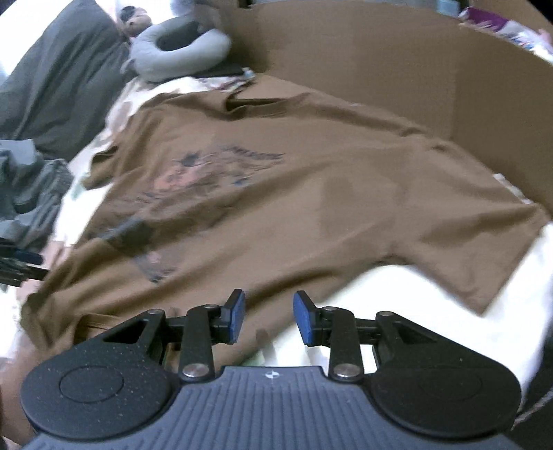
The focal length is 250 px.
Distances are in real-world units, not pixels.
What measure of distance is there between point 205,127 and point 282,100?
0.477 ft

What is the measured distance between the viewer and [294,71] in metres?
0.52

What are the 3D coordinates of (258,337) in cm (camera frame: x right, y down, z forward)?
(-1.3, 8.8, 20.5)

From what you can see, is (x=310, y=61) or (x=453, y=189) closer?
(x=453, y=189)

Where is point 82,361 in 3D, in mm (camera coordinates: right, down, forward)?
(-50, 33, 47)

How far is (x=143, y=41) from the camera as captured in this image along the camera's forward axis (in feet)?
1.65

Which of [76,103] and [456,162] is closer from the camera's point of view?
[456,162]

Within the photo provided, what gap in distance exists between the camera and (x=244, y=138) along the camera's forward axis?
0.37 metres

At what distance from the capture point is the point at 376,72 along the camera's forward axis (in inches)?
13.92

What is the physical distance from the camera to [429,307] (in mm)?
205

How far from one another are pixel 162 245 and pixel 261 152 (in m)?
0.18

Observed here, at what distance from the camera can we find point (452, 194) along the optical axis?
24.2 cm

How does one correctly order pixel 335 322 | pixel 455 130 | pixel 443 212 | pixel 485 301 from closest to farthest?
1. pixel 335 322
2. pixel 485 301
3. pixel 443 212
4. pixel 455 130

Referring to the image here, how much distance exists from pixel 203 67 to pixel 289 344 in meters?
0.64

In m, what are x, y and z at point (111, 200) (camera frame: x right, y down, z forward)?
(-0.257, -0.052, 0.347)

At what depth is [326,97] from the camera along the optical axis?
1.281ft

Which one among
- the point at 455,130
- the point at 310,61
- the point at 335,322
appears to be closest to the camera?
the point at 335,322

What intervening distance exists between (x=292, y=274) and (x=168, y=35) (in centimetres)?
75.7

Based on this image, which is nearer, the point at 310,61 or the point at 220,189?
the point at 220,189

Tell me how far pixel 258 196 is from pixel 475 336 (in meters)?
0.28

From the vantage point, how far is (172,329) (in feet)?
0.27

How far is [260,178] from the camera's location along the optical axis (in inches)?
12.04

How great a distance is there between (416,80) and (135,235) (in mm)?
458
